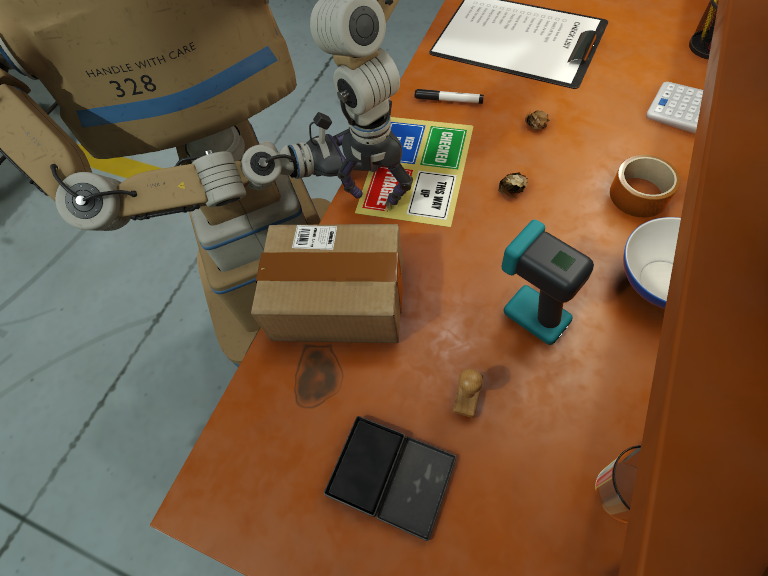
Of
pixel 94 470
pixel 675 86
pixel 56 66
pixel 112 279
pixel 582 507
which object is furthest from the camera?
pixel 112 279

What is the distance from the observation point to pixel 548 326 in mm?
723

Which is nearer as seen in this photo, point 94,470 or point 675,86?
point 675,86

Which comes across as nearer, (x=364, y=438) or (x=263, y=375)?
(x=364, y=438)

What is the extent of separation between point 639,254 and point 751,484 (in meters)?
0.673

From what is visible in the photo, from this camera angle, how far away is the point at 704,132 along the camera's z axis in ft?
0.795

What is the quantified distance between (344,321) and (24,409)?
1567mm

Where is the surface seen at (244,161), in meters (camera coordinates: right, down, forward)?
(-0.228, -0.206, 0.824)

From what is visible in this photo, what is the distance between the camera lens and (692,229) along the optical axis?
0.698 feet

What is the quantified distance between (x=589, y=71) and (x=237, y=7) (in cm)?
67.5

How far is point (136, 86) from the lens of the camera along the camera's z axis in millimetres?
854

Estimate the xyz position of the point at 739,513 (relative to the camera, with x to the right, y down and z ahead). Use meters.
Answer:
(0.113, 0.071, 0.160)

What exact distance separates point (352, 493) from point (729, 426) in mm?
548

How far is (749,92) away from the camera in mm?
246

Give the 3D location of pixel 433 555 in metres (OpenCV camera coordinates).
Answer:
(0.061, 0.328, 0.620)

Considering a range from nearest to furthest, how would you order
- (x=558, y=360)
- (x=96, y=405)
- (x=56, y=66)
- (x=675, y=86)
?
1. (x=558, y=360)
2. (x=56, y=66)
3. (x=675, y=86)
4. (x=96, y=405)

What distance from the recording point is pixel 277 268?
0.725 metres

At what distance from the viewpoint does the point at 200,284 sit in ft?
6.153

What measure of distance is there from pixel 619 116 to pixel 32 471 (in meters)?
1.903

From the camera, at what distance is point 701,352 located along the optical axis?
0.186 metres

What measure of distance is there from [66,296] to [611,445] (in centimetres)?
195.2

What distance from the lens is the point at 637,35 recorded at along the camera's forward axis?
104.5cm
